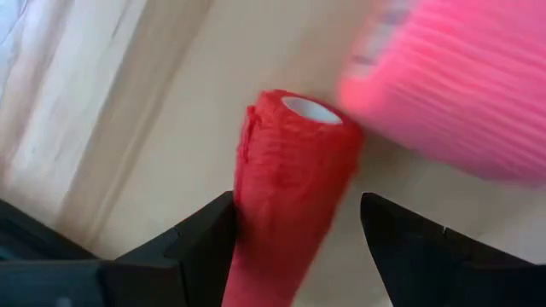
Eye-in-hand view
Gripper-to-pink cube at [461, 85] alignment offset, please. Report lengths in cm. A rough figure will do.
Jog 4cm right and 5cm up.
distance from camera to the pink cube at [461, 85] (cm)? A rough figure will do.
Around 7cm.
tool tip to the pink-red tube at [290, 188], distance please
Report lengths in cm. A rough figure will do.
Looks like 2cm.
